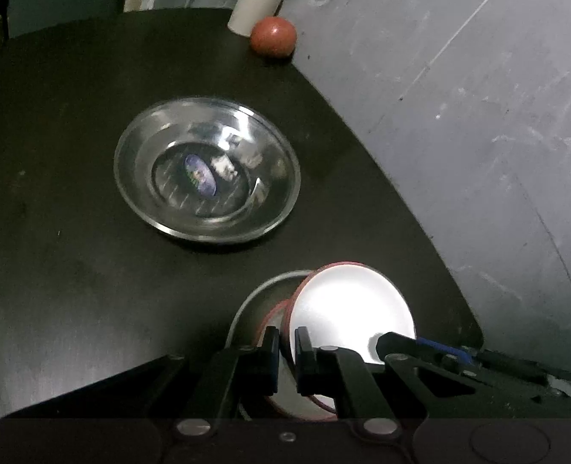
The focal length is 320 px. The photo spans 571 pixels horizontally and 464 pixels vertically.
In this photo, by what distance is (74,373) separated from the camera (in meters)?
0.168

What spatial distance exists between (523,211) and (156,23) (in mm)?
569

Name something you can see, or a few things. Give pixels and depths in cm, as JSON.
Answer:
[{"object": "white cylindrical can", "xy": [256, 3], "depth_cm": 40.4}, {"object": "red ball", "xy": [274, 37], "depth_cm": 40.0}, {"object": "dark table", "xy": [70, 285], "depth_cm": 19.5}, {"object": "shallow steel bowl", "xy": [207, 169], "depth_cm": 28.4}, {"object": "grey wall", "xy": [475, 114], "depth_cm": 28.9}]

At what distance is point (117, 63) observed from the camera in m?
0.321

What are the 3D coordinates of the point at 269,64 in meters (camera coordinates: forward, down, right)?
(0.436, -0.256, -0.024)

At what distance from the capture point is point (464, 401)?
0.062 metres

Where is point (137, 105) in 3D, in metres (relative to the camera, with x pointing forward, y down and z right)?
(0.301, -0.142, -0.160)

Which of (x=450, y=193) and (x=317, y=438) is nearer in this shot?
(x=317, y=438)

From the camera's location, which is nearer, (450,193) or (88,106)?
(88,106)

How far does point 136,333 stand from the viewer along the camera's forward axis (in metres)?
0.202

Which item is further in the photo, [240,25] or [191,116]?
[240,25]

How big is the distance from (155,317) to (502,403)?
0.715 ft

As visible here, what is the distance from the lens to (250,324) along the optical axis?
0.239 m

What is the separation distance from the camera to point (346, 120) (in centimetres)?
43.1

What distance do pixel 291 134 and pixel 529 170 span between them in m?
0.279

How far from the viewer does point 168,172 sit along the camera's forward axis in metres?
0.264

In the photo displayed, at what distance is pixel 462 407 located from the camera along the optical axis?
0.059 m

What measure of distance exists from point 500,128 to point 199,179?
314mm
